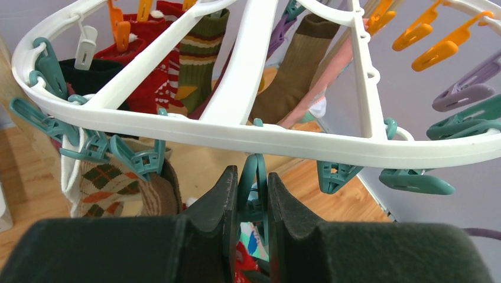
- Along the approach vector, what's the offset from the TCP to the teal plastic clip at [46, 123]? Measure in cm. Number only.
= 3.5
- how far to the dangling teal clip at [332, 181] from the fingertips
Measure in cm. Number only.
= 4.6
- Say whether the arm needs to shift left or right to align with the teal plastic clip at [46, 123].
= left
